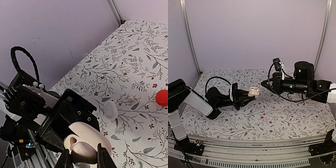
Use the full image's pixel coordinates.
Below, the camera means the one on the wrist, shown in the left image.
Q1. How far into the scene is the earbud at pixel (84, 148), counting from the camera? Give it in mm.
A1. 90 mm

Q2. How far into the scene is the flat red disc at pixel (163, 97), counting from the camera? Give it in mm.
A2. 388 mm

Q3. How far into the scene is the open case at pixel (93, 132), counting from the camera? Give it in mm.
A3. 146 mm

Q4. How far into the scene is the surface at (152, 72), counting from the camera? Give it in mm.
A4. 482 mm

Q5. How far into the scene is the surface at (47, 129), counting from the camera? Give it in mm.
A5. 212 mm

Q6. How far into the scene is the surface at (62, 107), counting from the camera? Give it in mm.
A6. 217 mm

